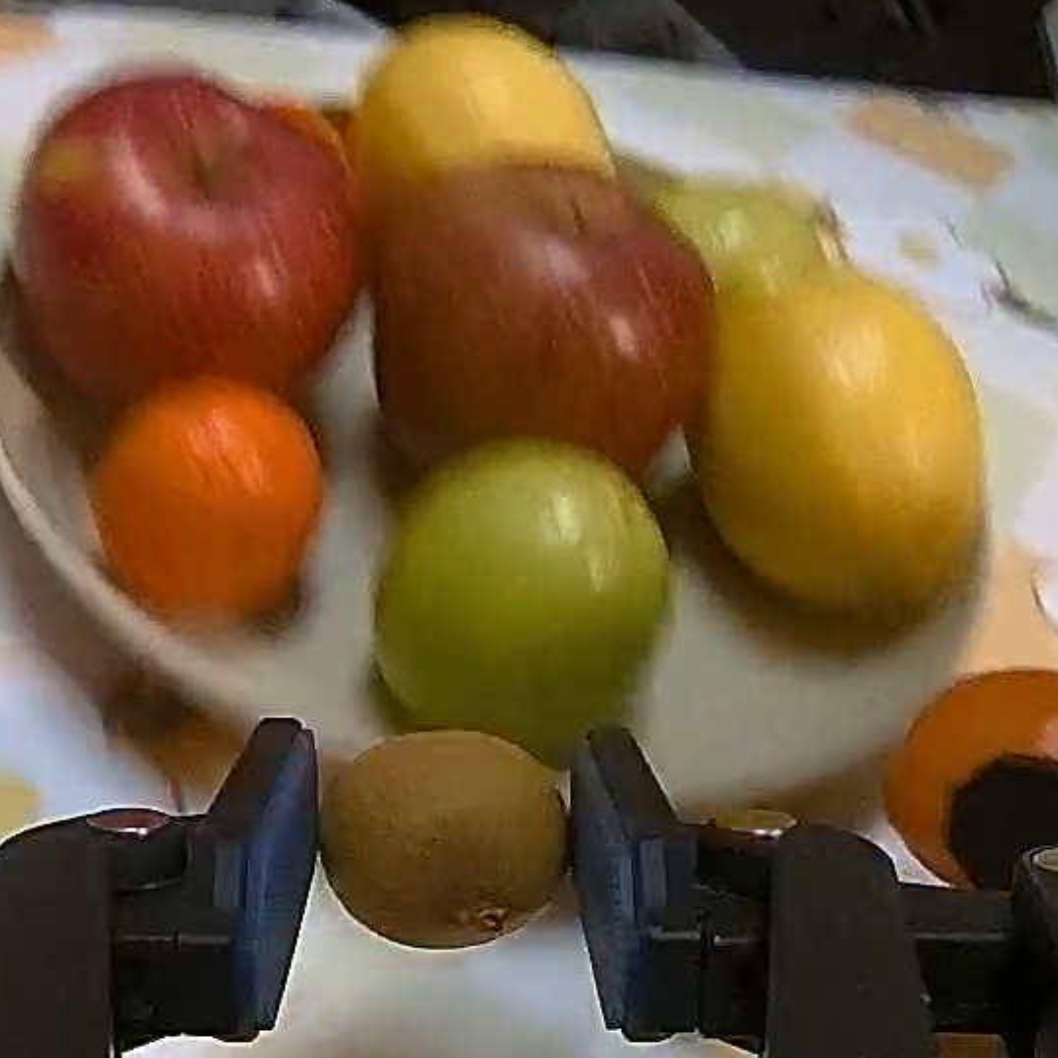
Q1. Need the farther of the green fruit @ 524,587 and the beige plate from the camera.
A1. the beige plate

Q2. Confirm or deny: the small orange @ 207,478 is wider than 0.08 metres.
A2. no

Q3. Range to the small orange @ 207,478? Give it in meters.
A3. 0.225 metres

